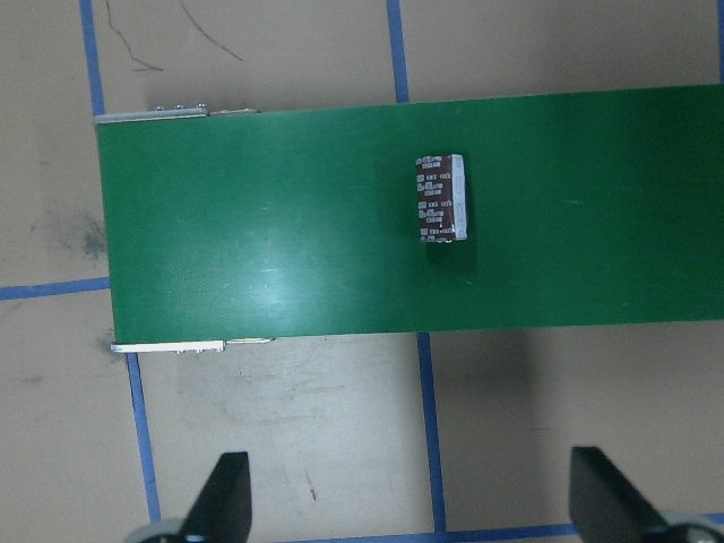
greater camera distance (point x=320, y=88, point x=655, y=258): Point x=320, y=88.
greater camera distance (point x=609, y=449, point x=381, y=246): Point x=609, y=449.
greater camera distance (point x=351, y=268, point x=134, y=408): Point x=134, y=408.
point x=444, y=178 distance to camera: 33.0 cm.
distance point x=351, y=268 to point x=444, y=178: 8.5 cm.
